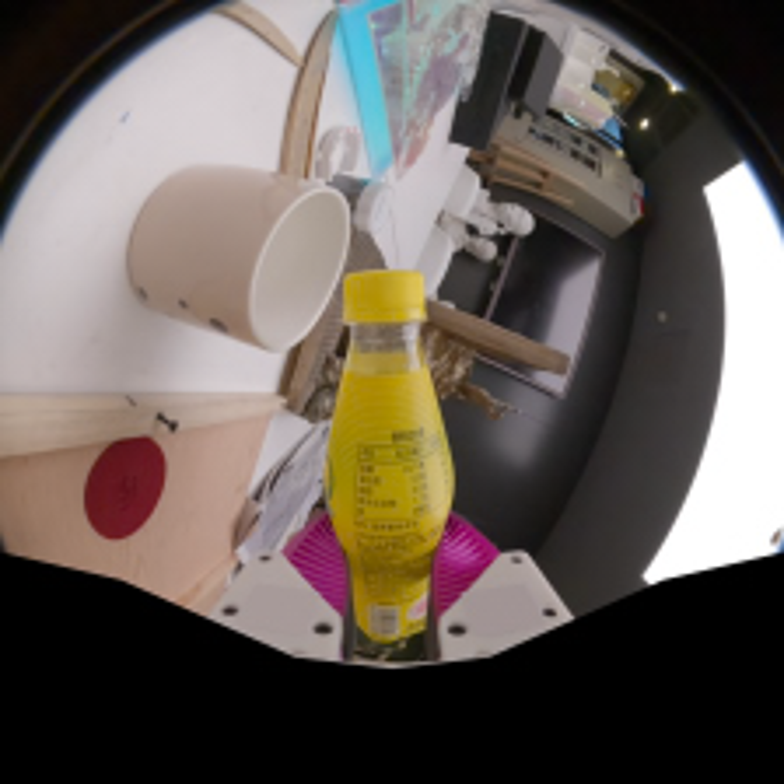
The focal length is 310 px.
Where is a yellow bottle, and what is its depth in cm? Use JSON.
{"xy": [390, 477], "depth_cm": 10.0}
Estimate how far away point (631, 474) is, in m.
1.812
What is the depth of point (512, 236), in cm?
231.9
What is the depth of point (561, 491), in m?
2.479
